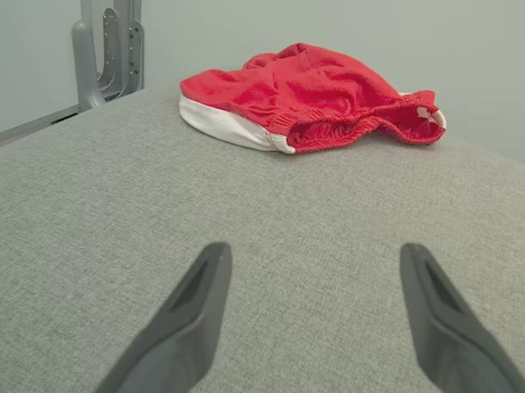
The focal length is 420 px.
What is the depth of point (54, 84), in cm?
74.5
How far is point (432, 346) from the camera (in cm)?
8.6
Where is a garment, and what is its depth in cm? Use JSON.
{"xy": [281, 99], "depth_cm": 35.8}
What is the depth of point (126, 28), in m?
0.839
